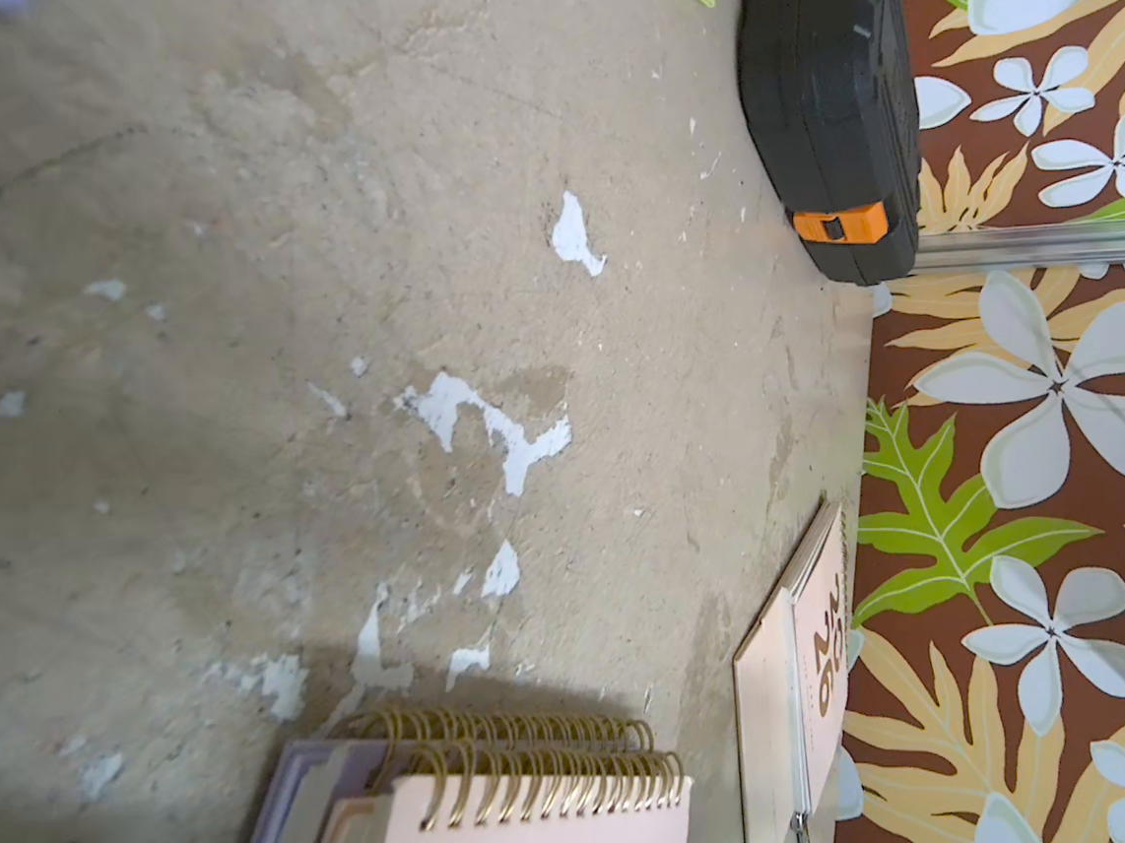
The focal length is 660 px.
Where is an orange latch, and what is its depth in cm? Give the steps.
Location: (859, 225)
Endpoints: (797, 233), (887, 221)
Span in the image = sqrt((887 - 797)^2 + (233 - 221)^2) = 91 px
True span: about 5.6 cm
Depth = focal length * true span / span in the image = 660 * 5.6 / 91 = 40.6 cm
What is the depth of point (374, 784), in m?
0.12
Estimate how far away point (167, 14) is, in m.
0.11
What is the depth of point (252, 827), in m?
0.12
